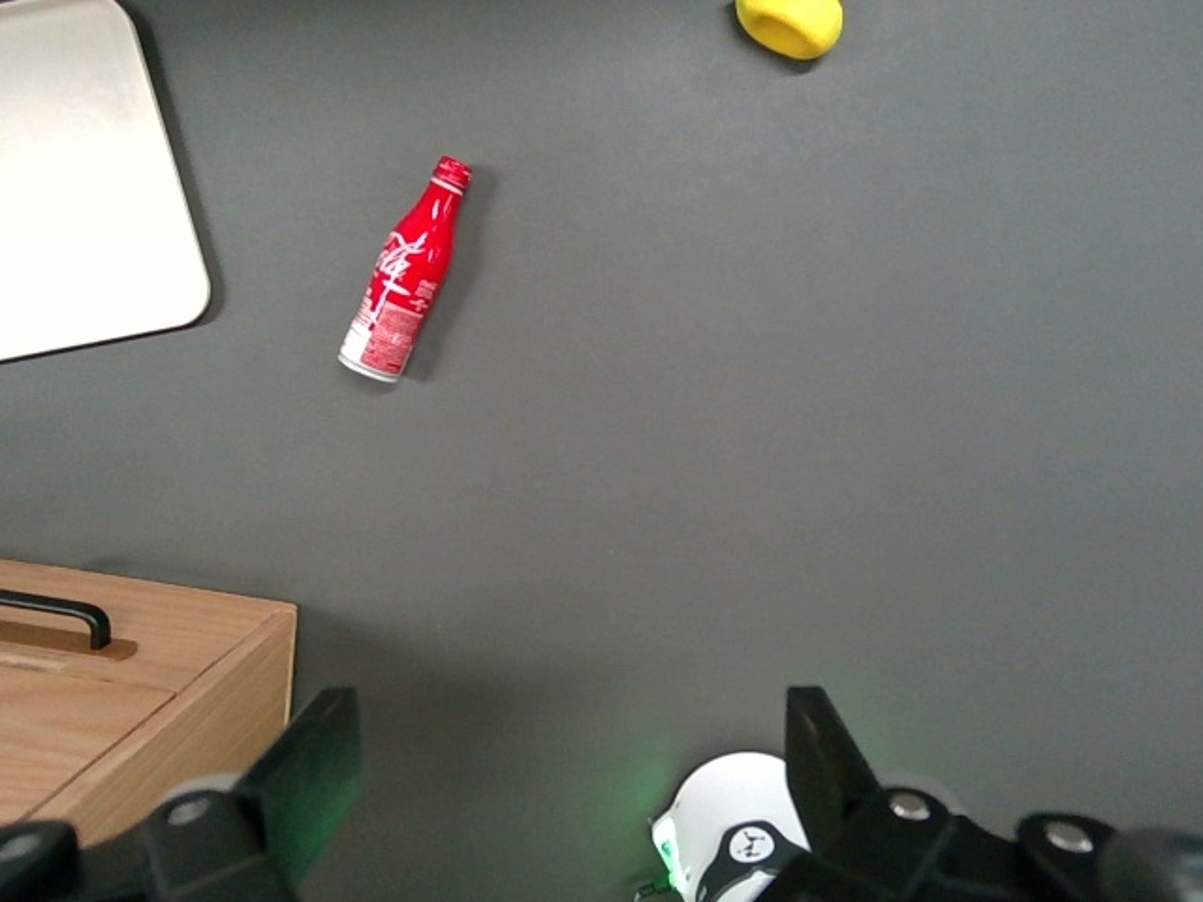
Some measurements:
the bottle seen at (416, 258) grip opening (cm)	5.2
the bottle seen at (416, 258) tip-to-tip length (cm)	18.7
